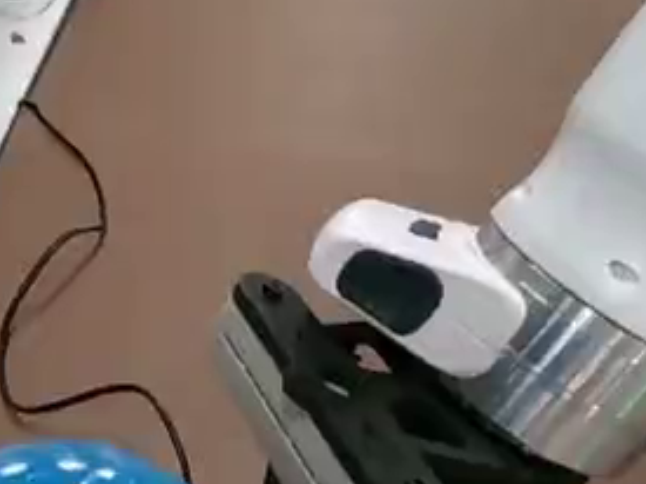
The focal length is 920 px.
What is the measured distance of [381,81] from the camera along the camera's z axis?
0.755 m

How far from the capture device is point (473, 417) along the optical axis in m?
0.297

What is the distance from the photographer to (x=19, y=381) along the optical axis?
536 mm

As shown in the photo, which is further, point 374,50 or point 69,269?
point 374,50

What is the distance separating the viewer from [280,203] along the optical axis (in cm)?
65.4

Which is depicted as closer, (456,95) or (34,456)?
(34,456)

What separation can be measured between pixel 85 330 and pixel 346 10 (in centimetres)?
40.0

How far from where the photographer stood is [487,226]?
0.310 m

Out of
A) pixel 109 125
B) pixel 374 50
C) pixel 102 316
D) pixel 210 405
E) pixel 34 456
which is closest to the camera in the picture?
pixel 34 456

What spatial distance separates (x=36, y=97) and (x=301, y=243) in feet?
0.902

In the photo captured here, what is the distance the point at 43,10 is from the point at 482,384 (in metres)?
0.673

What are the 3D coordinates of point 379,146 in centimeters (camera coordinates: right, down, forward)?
(3.9, -6.9, 69.7)

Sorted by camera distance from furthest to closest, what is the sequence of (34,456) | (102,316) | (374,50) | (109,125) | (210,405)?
(374,50), (109,125), (102,316), (210,405), (34,456)

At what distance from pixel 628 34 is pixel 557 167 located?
0.143ft

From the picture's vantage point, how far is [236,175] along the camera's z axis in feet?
2.207

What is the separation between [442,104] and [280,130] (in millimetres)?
127

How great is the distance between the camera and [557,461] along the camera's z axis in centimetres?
29.3

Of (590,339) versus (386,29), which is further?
(386,29)

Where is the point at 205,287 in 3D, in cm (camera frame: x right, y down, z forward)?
(-7.8, 3.0, 59.6)

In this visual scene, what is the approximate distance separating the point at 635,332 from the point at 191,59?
561mm

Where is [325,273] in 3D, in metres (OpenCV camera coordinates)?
(0.000, 0.011, 0.301)

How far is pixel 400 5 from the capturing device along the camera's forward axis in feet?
2.726

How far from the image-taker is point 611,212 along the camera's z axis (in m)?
0.280
